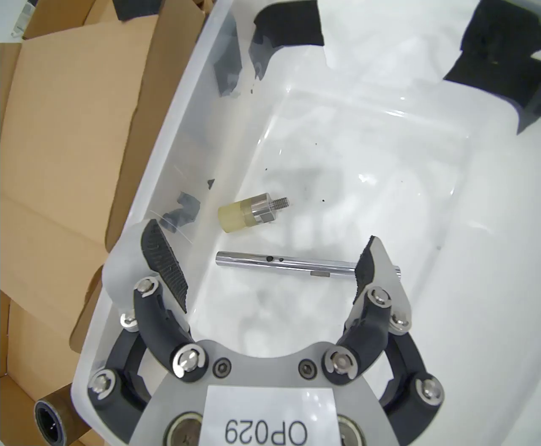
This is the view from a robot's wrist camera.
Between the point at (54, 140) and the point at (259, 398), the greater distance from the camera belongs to the point at (54, 140).
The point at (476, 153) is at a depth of 15.1 cm.
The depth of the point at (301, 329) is 17.4 cm.
